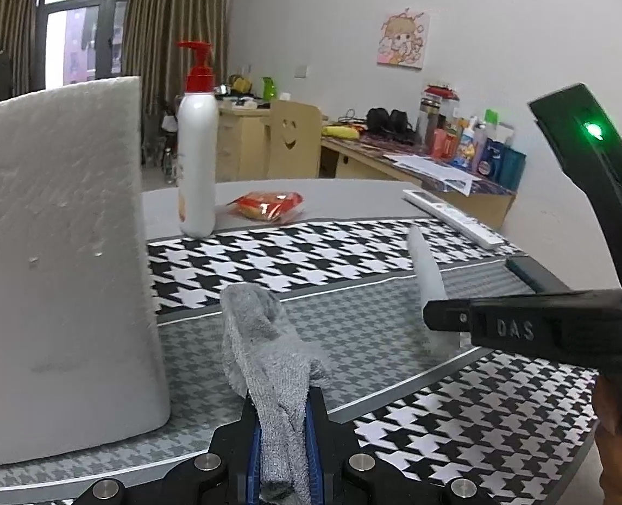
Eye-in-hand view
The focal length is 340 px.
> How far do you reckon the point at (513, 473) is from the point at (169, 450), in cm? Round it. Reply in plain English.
As the crow flies, the point at (513, 473) to the point at (169, 450) is 19 cm.
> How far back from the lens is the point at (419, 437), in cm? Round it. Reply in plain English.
The point at (419, 437) is at a depth of 15 cm.
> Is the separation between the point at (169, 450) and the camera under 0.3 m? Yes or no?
Yes
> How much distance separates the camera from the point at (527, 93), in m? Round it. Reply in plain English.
The point at (527, 93) has a depth from the camera of 0.86 m.
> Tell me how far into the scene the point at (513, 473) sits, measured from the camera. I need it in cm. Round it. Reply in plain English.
The distance between the lens and the point at (513, 473) is 13 cm.
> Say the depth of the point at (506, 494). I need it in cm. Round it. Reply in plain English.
The point at (506, 494) lies at roughly 12 cm from the camera.
